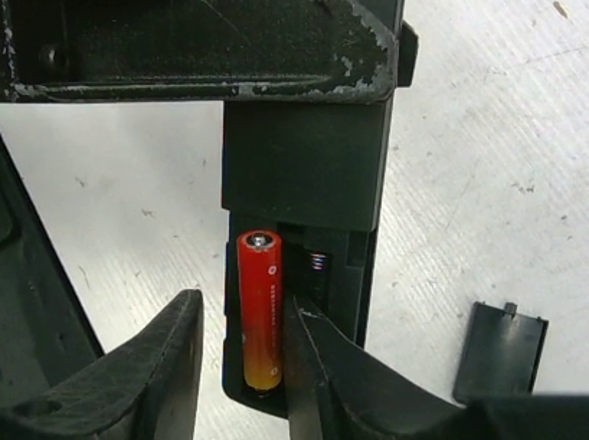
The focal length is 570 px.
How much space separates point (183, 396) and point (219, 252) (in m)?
0.240

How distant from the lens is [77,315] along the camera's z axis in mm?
349

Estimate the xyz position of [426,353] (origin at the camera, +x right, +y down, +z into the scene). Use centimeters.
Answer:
(7.3, 7.4, 32.1)

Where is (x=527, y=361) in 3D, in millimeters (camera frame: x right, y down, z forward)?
(124, 76, 309)

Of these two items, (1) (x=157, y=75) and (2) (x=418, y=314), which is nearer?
(1) (x=157, y=75)

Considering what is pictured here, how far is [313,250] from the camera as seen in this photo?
134 millimetres

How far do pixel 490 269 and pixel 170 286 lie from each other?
0.616 ft

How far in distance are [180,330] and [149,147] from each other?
0.901ft

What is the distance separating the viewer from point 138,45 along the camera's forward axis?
0.400 ft

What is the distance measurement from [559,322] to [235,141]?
0.831 ft

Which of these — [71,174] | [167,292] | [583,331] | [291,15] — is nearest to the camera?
[291,15]

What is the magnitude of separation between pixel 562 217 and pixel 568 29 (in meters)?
0.115

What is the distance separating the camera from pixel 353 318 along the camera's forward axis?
0.444 ft

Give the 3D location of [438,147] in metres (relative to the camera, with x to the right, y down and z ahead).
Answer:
(0.085, -0.043, 0.344)

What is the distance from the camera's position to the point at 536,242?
12.84 inches

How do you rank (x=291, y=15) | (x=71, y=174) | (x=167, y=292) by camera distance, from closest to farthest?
1. (x=291, y=15)
2. (x=167, y=292)
3. (x=71, y=174)

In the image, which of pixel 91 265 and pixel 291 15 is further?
pixel 91 265

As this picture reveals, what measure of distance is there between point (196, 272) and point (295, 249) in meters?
0.219

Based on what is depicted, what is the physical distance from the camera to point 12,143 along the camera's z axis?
380mm

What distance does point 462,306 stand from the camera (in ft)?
1.062

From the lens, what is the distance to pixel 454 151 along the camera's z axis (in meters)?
0.342

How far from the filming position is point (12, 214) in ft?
1.191

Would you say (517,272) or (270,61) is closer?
(270,61)
